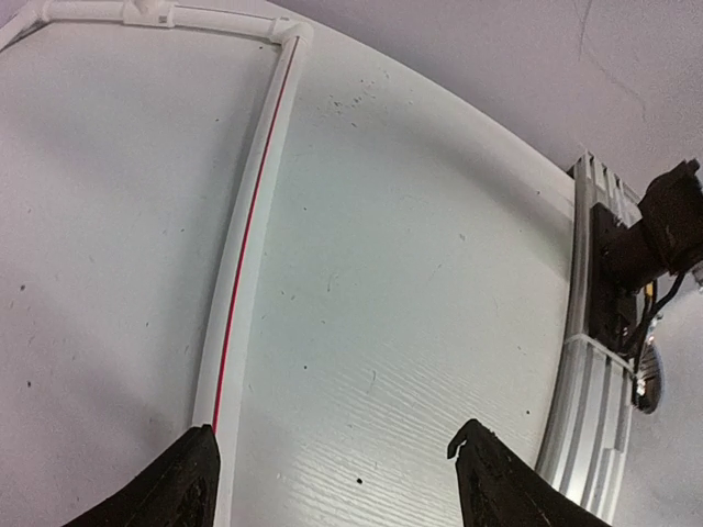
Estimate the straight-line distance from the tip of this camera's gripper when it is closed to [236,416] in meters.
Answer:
0.126

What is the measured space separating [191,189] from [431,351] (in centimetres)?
21.2

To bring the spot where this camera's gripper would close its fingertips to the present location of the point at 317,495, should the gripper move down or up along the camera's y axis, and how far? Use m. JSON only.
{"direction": "down", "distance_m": 0.086}

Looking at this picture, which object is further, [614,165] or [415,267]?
[614,165]

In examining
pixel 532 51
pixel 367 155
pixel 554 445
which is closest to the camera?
pixel 554 445

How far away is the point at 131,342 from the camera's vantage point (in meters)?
0.198

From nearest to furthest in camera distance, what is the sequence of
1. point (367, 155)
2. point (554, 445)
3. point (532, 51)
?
point (554, 445), point (367, 155), point (532, 51)

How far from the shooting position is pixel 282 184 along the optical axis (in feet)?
0.949

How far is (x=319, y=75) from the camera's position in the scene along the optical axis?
38.2cm

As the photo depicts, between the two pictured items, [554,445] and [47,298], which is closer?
[47,298]

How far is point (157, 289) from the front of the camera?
0.220 meters

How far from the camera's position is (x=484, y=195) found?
357 mm

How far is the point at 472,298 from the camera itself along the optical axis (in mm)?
287

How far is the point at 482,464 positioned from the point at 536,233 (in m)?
0.331

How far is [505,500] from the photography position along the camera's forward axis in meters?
0.067

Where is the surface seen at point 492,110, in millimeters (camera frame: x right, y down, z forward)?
(209, -203, 464)

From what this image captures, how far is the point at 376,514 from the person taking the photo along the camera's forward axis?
7.38 inches

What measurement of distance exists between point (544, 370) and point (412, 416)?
132 mm

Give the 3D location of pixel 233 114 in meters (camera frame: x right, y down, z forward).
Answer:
(-0.099, -0.130, 0.316)

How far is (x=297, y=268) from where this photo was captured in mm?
256

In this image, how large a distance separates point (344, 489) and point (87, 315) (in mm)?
190

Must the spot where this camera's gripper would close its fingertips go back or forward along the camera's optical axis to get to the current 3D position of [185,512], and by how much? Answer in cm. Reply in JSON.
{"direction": "back", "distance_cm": 2.0}

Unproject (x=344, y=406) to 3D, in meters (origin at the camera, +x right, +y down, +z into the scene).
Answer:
(0.001, 0.092, 0.218)

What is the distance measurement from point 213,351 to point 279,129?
201 millimetres

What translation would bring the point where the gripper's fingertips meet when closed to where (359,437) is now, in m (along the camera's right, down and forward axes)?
(0.010, 0.058, 0.116)

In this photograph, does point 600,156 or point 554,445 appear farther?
point 600,156

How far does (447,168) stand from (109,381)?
1.121 ft
